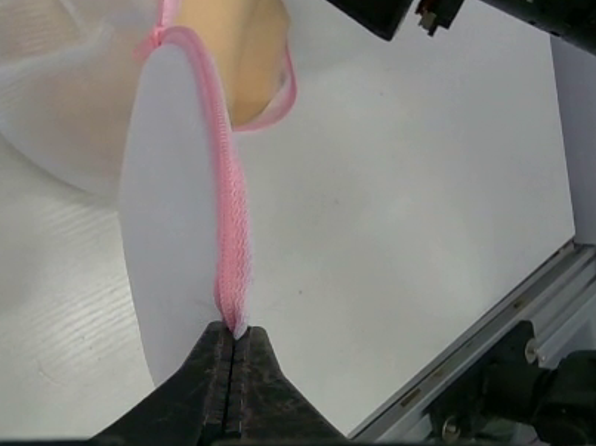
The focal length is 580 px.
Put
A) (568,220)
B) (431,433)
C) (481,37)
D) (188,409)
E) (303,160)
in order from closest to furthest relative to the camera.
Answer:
(188,409) < (303,160) < (431,433) < (481,37) < (568,220)

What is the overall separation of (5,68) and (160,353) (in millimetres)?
198

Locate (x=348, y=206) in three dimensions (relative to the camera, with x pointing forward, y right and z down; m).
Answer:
(0.488, 0.041, -0.013)

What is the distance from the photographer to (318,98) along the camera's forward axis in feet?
1.518

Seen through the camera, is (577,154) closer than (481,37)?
No

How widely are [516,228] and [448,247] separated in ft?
0.446

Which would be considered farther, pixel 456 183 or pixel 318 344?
pixel 456 183

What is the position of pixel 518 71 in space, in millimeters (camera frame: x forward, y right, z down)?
(669, 243, -166)

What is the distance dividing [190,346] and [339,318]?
338 millimetres

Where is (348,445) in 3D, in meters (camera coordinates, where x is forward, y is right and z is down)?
(0.033, 0.003, 0.013)

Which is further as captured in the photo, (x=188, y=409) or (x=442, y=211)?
(x=442, y=211)

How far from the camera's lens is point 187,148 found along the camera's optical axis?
159mm

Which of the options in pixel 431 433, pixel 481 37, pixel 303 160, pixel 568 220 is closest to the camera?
pixel 303 160

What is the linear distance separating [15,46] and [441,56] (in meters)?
0.399

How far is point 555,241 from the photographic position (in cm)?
74.6

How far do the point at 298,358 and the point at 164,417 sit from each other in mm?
379

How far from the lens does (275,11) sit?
0.322 m

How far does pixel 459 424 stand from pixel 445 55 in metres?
0.369

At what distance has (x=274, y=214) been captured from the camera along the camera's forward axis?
434 mm

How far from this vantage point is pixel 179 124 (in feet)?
0.534

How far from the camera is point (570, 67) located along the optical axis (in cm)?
74.6

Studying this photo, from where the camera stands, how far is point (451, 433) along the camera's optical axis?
1.905 ft

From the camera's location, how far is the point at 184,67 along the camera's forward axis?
163 mm
